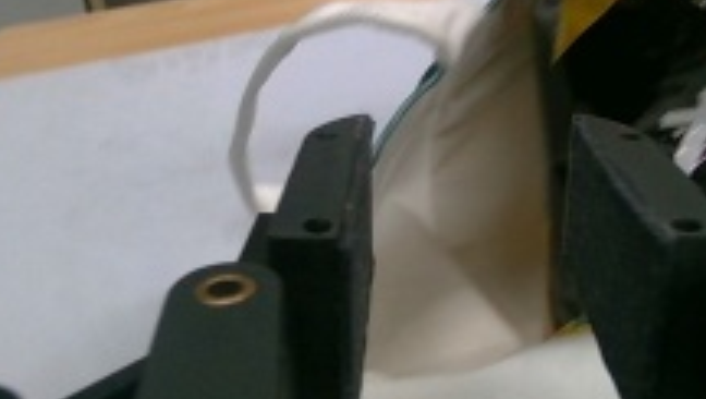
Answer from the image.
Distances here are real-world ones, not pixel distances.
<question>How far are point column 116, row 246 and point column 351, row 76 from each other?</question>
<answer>15.6 cm</answer>
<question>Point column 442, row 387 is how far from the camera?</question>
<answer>23.5 cm</answer>
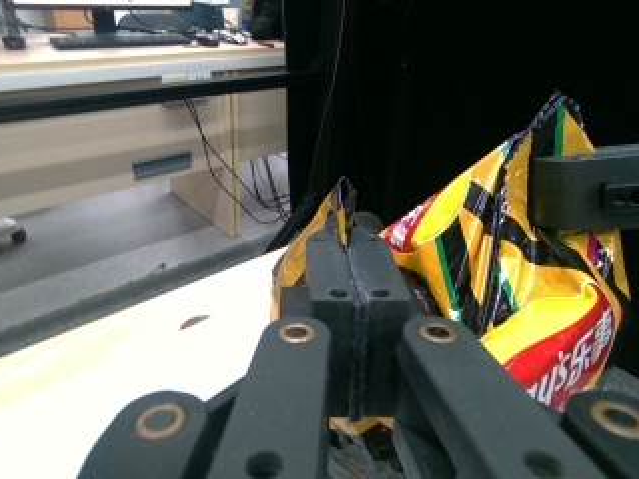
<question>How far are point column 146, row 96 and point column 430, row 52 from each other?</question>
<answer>82.3 cm</answer>
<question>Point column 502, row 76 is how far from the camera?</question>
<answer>116.9 cm</answer>
